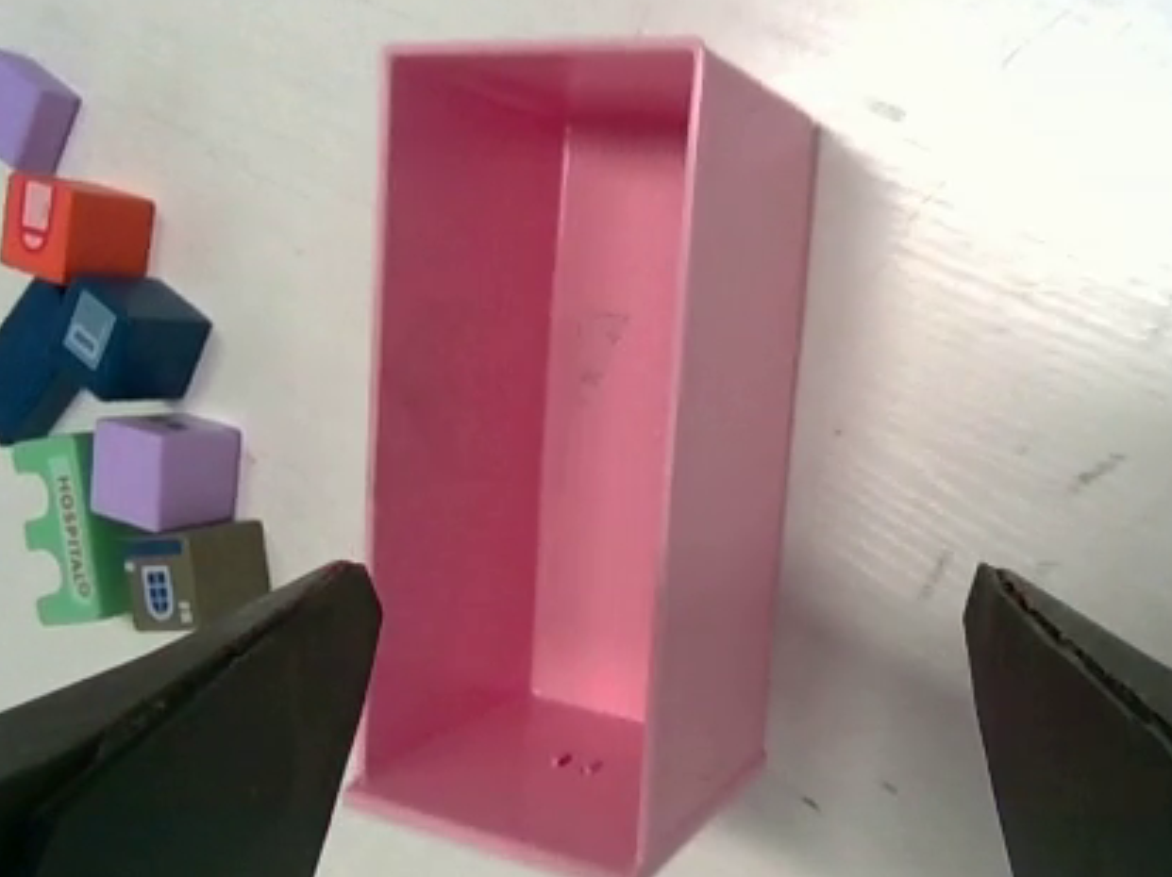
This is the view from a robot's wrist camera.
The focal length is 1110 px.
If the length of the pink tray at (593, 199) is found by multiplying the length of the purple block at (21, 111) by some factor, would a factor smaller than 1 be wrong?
yes
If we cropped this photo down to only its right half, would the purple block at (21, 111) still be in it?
no
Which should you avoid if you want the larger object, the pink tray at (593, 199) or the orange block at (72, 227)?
the orange block
